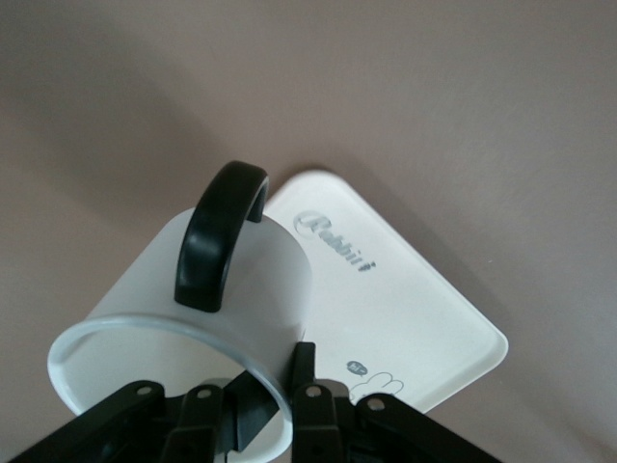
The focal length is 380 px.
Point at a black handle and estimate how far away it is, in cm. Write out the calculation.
Position in the image: (234, 198)
Opposite edges: (186, 305), (250, 165)
Apparent span = √((250 − 186)² + (305 − 165)²) = 154 px
Real span ≈ 5.6 cm
Depth = focal length × real span / apparent span = 380 × 5.6 / 154 = 13.8 cm
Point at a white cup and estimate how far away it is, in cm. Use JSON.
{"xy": [185, 354], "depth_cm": 19.2}
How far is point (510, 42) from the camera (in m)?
0.27
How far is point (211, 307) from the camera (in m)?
0.13
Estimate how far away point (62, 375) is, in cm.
13.8
